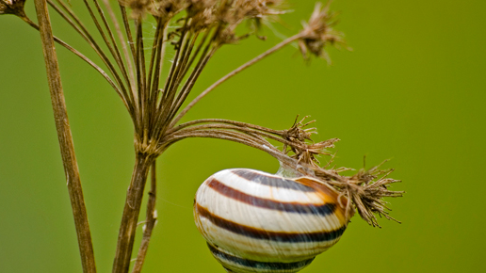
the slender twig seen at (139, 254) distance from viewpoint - 8.2 cm
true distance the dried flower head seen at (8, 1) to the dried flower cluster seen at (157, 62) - 2.0 cm
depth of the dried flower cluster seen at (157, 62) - 7.3 cm
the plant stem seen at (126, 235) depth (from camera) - 8.0 cm
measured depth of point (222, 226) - 7.8 cm
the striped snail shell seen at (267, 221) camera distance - 7.6 cm
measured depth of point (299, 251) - 7.7 cm
